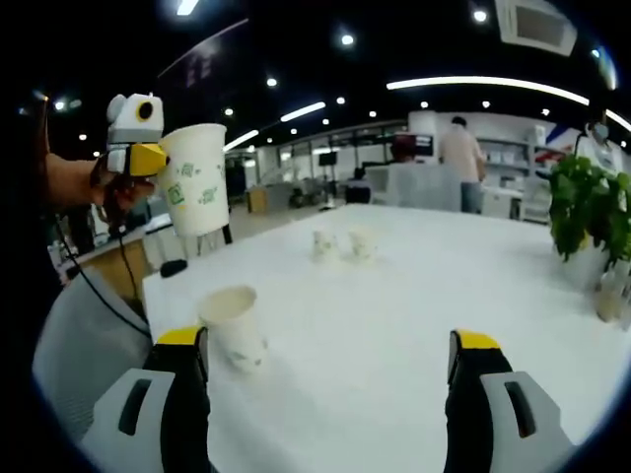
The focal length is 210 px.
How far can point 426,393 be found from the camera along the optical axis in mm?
156

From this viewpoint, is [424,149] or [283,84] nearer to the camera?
[424,149]

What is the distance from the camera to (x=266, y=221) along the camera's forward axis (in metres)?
4.593

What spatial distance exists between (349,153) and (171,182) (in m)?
6.183

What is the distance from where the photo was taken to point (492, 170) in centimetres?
331.8

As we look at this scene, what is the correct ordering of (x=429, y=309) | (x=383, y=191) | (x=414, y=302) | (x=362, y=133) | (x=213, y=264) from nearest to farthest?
1. (x=429, y=309)
2. (x=414, y=302)
3. (x=213, y=264)
4. (x=383, y=191)
5. (x=362, y=133)

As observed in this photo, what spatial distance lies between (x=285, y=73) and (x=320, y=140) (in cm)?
308.4

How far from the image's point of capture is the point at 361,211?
1073 millimetres

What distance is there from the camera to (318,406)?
0.534 ft

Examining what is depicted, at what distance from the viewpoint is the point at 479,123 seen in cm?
322.0

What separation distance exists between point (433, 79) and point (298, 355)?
3833mm

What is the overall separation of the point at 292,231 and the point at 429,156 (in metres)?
2.761

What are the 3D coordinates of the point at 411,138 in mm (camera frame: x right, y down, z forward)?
(1244, -1466, 2581)

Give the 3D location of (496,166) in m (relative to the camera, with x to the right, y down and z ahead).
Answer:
(3.754, -1.624, 3.224)

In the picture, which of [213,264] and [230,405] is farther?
[213,264]

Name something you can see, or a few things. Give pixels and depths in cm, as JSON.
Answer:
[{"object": "white table", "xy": [414, 296], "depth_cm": 33.5}]

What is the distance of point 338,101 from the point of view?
3.639 meters

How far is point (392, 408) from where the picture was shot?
14.9 centimetres
